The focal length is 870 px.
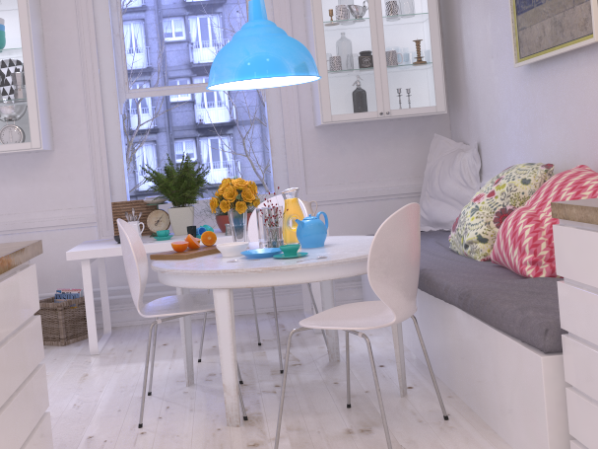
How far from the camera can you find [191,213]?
5403mm

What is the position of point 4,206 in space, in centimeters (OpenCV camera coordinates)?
(-202, -12, 587)

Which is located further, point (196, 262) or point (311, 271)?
point (196, 262)

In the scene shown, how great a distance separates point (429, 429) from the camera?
129 inches

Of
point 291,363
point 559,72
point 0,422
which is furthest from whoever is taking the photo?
point 291,363

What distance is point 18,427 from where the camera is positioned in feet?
7.72

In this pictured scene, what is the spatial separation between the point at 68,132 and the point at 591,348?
4.30 meters

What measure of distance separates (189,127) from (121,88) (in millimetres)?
3239

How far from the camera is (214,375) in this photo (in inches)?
171

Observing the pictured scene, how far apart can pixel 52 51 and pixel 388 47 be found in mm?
2264

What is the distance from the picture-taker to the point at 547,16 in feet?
13.4

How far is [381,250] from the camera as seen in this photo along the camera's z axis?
2.97 meters

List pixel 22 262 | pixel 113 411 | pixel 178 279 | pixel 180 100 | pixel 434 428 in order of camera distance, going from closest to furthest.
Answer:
pixel 22 262 → pixel 434 428 → pixel 178 279 → pixel 113 411 → pixel 180 100

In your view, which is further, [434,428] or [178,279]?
[178,279]

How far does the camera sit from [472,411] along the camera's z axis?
137 inches

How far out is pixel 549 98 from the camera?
4.33 meters

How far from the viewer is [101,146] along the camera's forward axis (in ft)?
19.4

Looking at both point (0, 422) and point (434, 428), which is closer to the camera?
point (0, 422)

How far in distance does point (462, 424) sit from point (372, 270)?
77 cm

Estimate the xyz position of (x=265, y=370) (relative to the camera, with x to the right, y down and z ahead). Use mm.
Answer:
(-169, 722, 4372)

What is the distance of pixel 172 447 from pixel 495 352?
4.03 feet

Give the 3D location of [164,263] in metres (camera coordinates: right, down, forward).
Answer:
(-0.59, 0.17, 3.78)

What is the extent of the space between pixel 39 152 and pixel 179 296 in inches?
92.8
